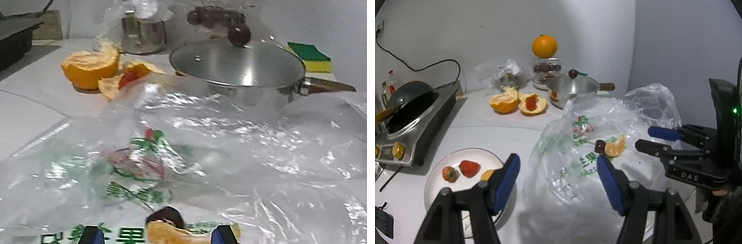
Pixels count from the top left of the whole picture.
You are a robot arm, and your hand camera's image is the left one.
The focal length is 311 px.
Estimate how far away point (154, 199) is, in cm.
26.9
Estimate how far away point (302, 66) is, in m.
0.331
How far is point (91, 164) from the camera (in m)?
0.237
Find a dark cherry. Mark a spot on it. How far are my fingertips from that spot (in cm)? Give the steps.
Where the fingertips would meet: pixel (159, 236), depth ≈ 12.9 cm
Dark cherry: pixel (167, 214), depth ≈ 22.9 cm
Forward = object depth − fingertip depth = 22.9 − 12.9 = 10.0 cm
Right of the fingertips ≈ 0.7 cm
Down from the fingertips ≈ 1.1 cm
Straight-line distance = √(forward² + right² + down²) = √(10.0² + 0.7² + 1.1²) = 10.1 cm
